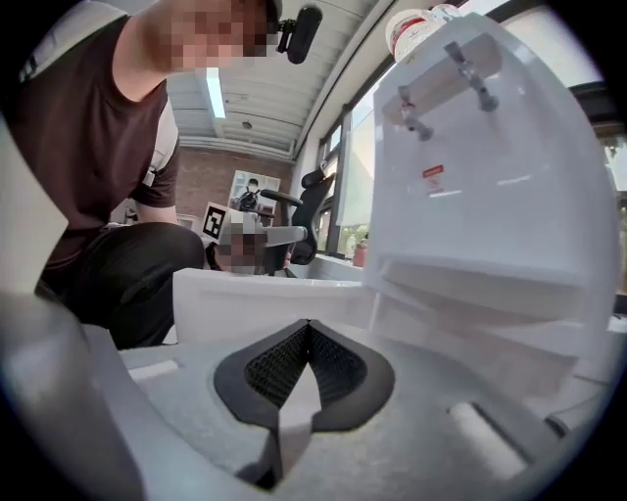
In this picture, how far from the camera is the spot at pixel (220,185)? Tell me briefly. Looks like 3.03 meters.
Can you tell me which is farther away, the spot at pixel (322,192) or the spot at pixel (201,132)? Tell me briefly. My answer is the spot at pixel (201,132).
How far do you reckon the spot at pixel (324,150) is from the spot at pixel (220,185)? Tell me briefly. Approximately 2.43 meters.
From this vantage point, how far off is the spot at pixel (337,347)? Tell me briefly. The camera is 0.08 meters from the spot at pixel (337,347).
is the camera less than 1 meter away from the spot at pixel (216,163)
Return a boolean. False
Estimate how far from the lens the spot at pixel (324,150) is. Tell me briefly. Roughly 2.42 meters.
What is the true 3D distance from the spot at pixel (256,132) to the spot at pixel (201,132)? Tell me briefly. I get 1.46 meters.
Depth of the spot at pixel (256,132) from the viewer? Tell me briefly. Somewhere near 2.68 meters.
